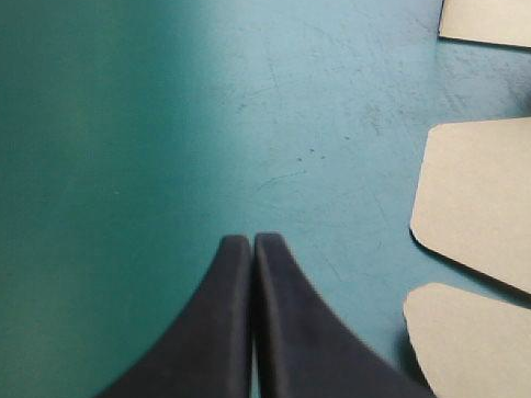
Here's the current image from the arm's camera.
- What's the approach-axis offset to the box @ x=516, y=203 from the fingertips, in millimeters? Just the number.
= 206
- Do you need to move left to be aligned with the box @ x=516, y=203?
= No
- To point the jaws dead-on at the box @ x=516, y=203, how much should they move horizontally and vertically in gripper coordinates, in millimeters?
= right 171; down 94
